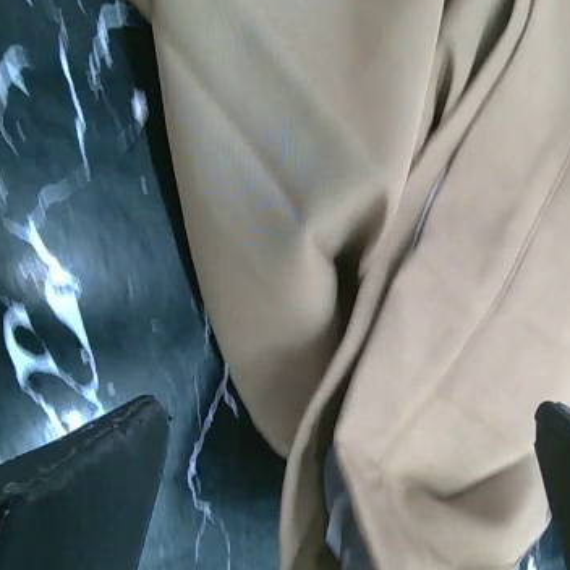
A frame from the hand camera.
Input: Left or right: which way must the jaws travel to line up with the tan cloth located at 509,88?
Output: Right.
Input: How far forward must the end effector still travel before its fingertips draw even with the tan cloth located at 509,88? A rough figure will do.
Output: ~14cm.
